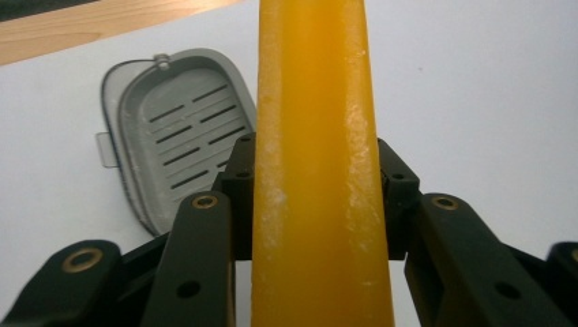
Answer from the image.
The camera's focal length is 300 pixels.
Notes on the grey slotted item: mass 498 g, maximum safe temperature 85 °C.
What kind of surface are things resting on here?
They are on a plain white surface, with some light wood visible at the top left.
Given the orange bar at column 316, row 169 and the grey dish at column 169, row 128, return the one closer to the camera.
The orange bar
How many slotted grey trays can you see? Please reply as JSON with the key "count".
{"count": 1}
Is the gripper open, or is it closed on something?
Closed on something
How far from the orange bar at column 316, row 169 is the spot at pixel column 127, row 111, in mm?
160 mm
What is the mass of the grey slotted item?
498 g
